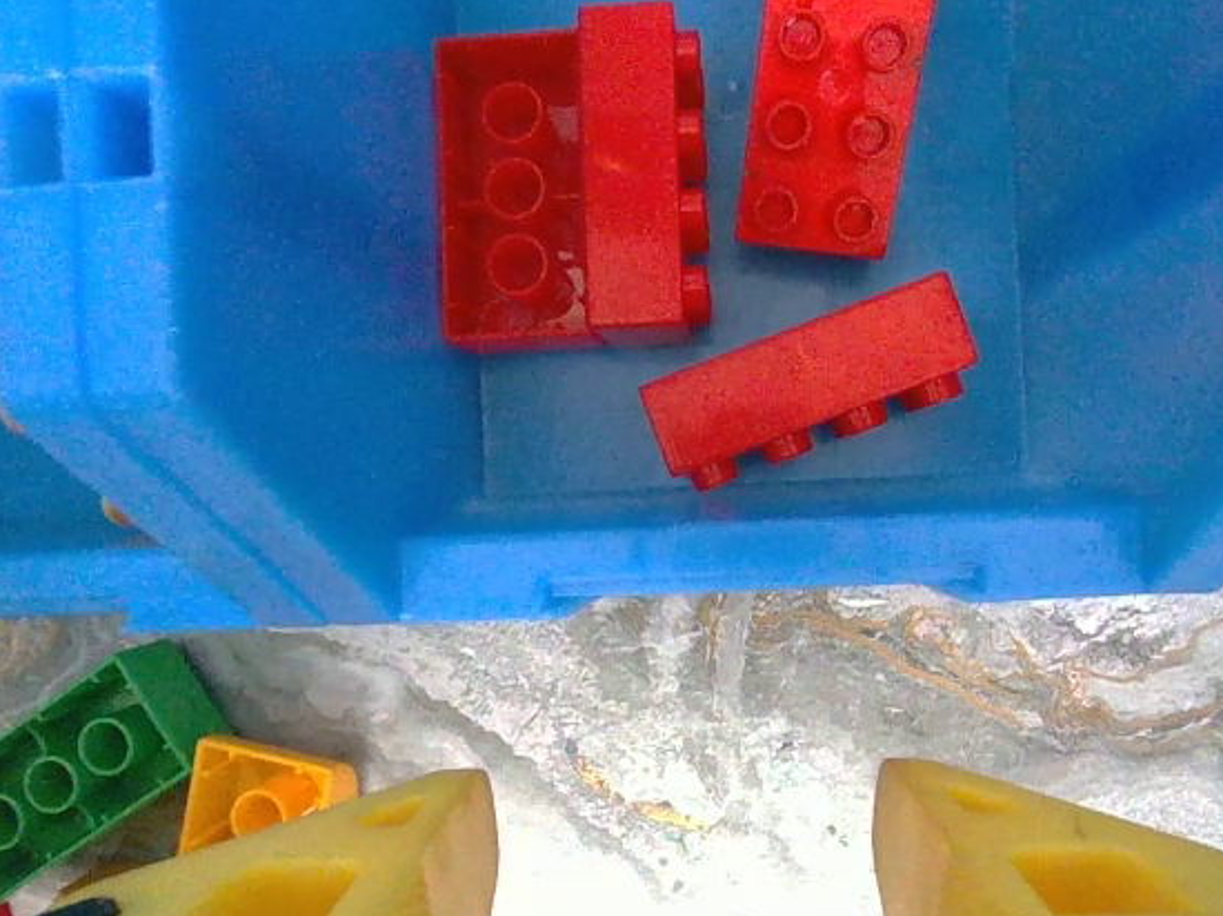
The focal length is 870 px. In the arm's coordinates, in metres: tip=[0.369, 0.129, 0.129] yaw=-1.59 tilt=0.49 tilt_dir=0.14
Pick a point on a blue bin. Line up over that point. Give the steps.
Blue bin: pixel (763, 568)
Where the gripper would land: (723, 648)
Gap right in the image ≈ 0.010 m
Gap up in the image ≈ 0.022 m
Image right, in the arm's axes = (cos(yaw), sin(yaw)) = (cos(-1.59), sin(-1.59)) = (-0.019, -1.000)
Image up, in the arm's axes = (-sin(yaw), cos(yaw)) = (1.000, -0.019)
Move = gap right * image right + gap up * image up = 0.010 * (-0.019, -1.000) + 0.022 * (1.000, -0.019) = (0.022, -0.010) m
Goal = tip + move = (0.369, 0.129) + (0.022, -0.010) = (0.391, 0.119) m
Distance to move = sqrt(0.022^2 + (-0.010)^2) = 0.024 m
Lined up before moving (within 0.02 m)? 0.024 >= 0.02, so no
